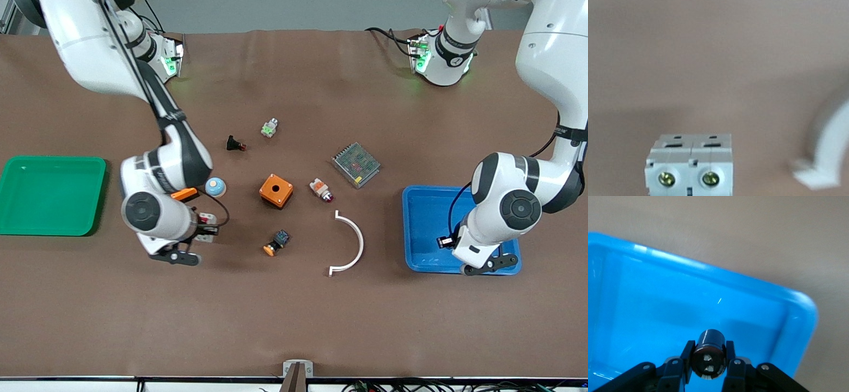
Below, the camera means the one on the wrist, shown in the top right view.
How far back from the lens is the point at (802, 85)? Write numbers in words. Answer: Twenty-six centimetres
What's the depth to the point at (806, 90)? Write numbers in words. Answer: Twenty-six centimetres
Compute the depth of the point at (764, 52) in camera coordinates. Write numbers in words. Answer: Twenty-five centimetres
